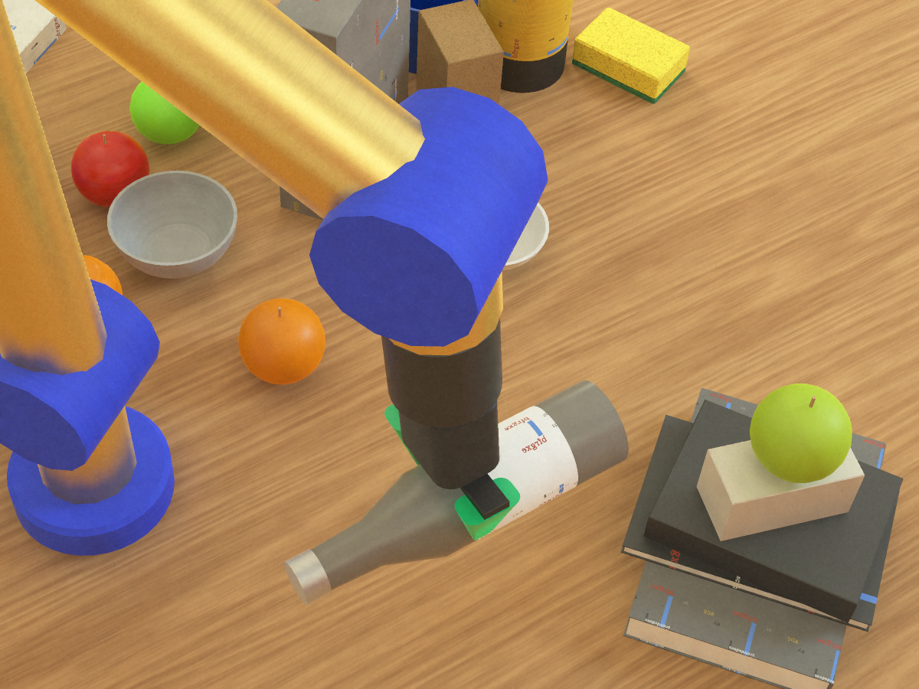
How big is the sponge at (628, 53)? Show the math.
Real size ≈ 10.1 cm
Edge pixels: (583, 31), (677, 78)
Size in pixels = √((677 - 583)² + (78 - 31)²) = 105 px
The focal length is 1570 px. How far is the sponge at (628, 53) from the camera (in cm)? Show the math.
Depth = focal length × real size / size in pixels = 1570 × 10.1 / 105 = 151.0 cm
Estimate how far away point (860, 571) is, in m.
1.11
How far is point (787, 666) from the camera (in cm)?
110.2
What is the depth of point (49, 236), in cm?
95.1
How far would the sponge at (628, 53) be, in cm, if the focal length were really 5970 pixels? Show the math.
Depth = focal length × real size / size in pixels = 5970 × 10.1 / 105 = 574.3 cm
